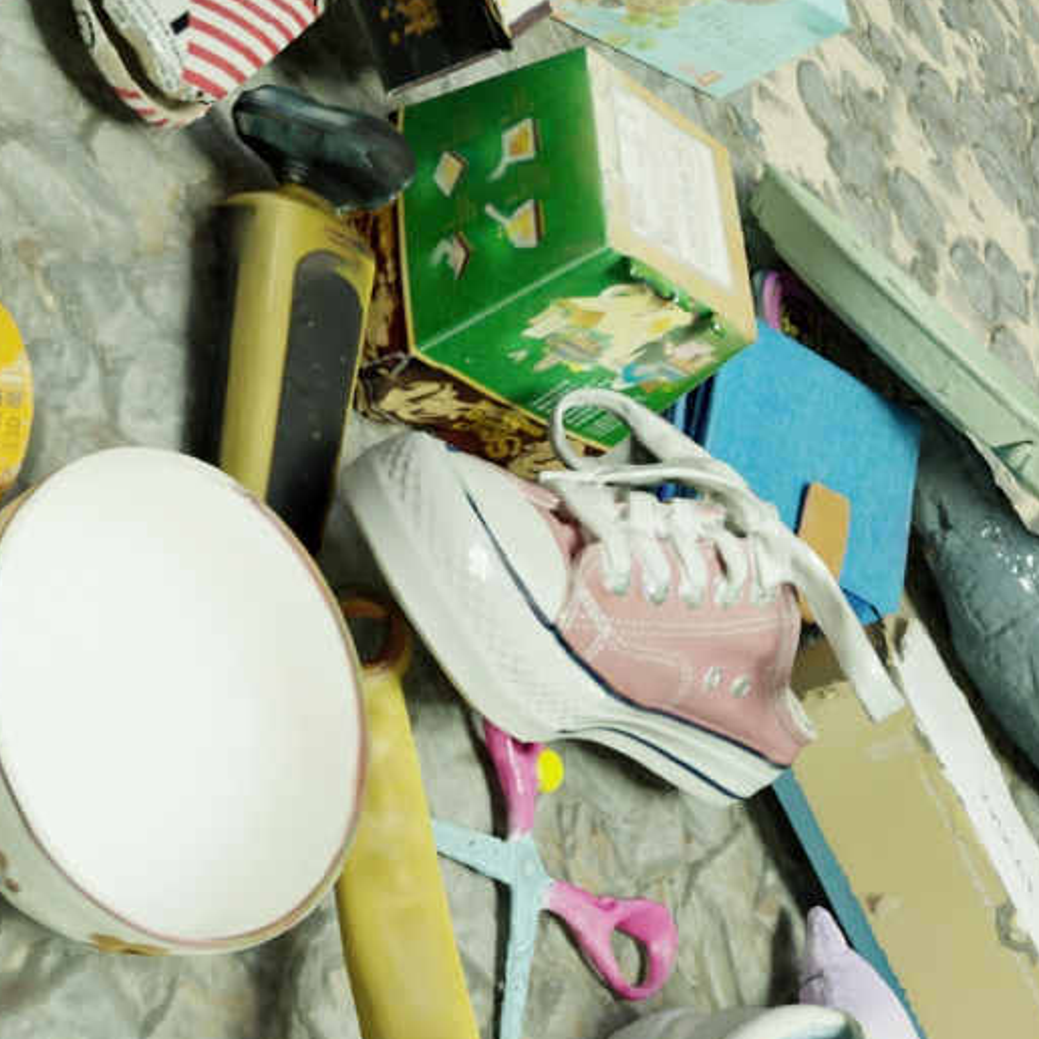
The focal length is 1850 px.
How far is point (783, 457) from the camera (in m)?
0.696
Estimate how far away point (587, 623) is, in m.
0.506
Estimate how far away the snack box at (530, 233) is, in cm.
60.8
